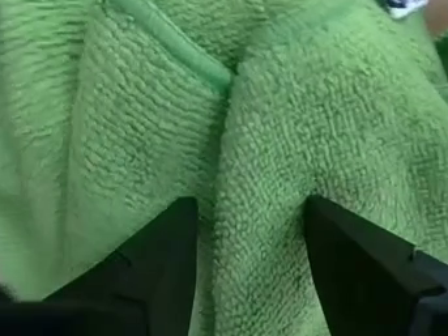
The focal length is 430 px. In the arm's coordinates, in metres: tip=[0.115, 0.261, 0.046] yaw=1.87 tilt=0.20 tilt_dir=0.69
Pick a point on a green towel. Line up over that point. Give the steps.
Green towel: at (182, 76)
Going straight down, the gripper lands at: (256, 215)
Error right in the image ≈ -0.017 m
Error up in the image ≈ 0.036 m
Image right, in the arm's axes = (cos(yaw), sin(yaw)) = (cos(1.87), sin(1.87)) = (-0.295, 0.956)
Image up, in the arm's axes = (-sin(yaw), cos(yaw)) = (-0.956, -0.295)
Move = error right × image right + error up × image up = -0.017 × (-0.295, 0.956) + 0.036 × (-0.956, -0.295) = (-0.029, -0.027) m
New position = tip + move = (0.115, 0.261) + (-0.029, -0.027) = (0.086, 0.234) m
Length of the move = √((-0.029)² + (-0.027)²) = 0.040 m
Lined up before moving (within 0.02 m)? 0.040 ≥ 0.02, so no
